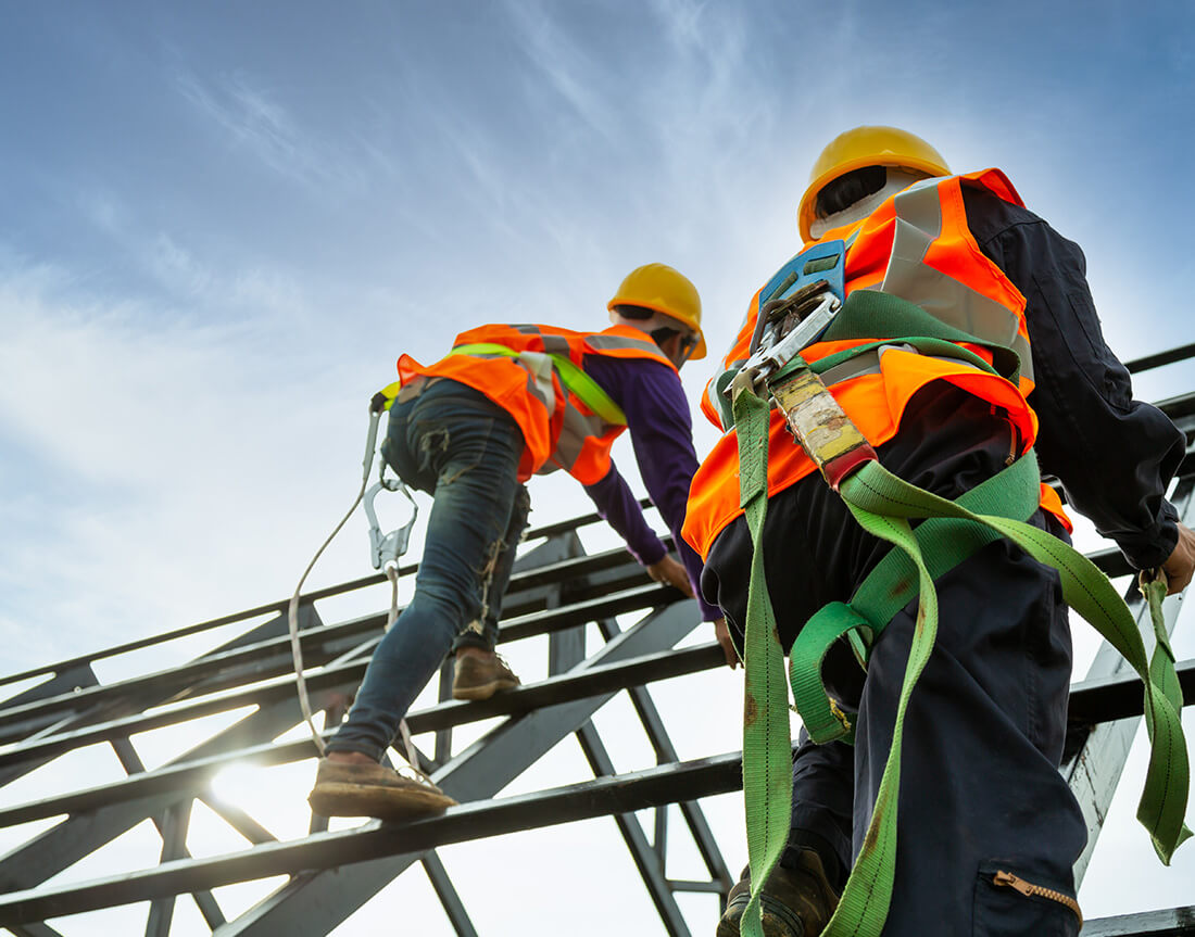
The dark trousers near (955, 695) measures 0.4 metres across.
